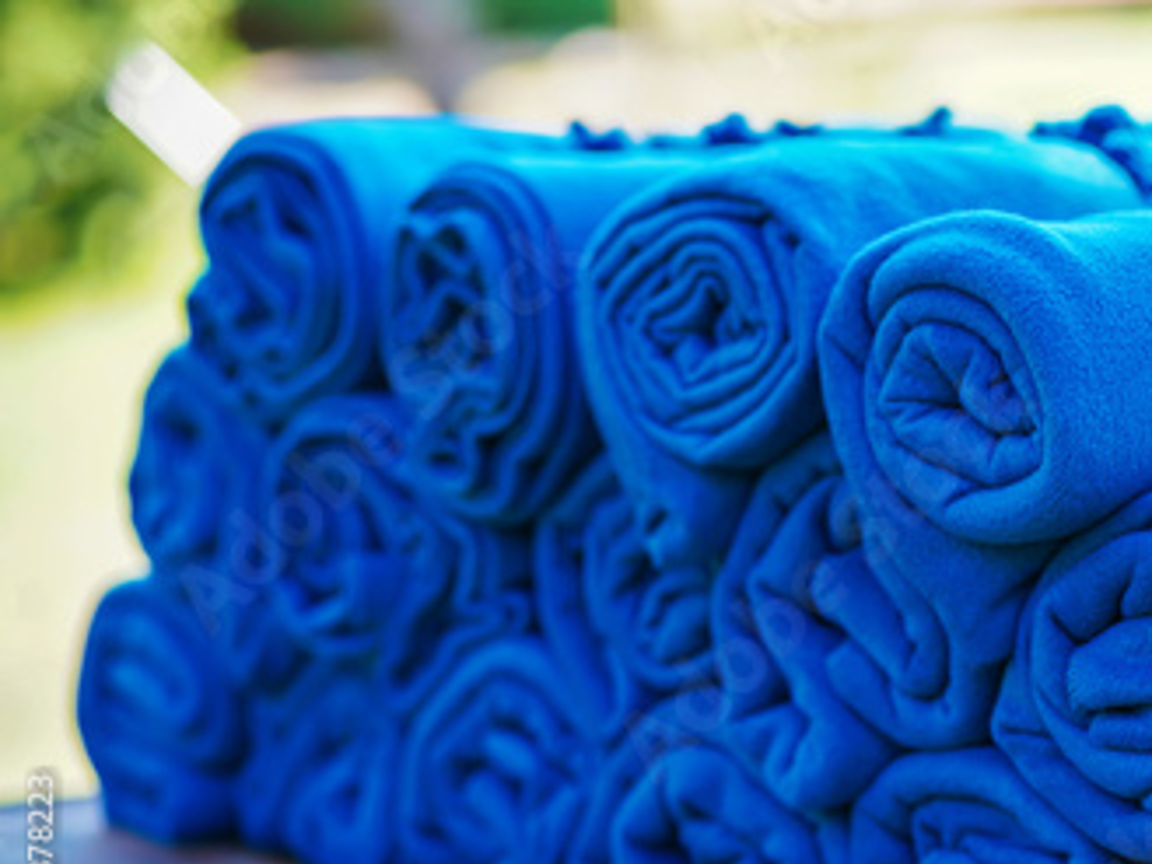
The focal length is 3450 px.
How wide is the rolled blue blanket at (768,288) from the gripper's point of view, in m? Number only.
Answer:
0.11
